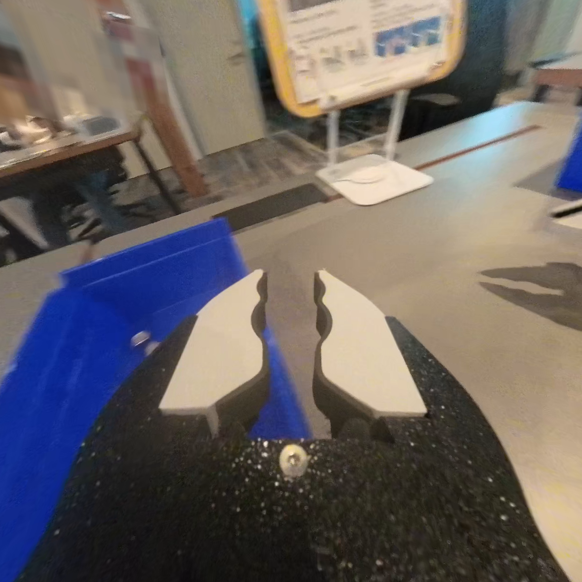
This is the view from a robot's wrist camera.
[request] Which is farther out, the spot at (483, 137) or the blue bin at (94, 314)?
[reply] the spot at (483, 137)
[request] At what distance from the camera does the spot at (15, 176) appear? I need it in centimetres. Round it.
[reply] 132 centimetres
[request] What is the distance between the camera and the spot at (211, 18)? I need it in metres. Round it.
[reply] 2.62 metres
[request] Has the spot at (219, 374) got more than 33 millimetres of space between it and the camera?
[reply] yes
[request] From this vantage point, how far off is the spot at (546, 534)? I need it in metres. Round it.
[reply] 0.16 metres
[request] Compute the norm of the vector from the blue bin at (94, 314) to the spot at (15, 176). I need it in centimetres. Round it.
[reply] 172 centimetres
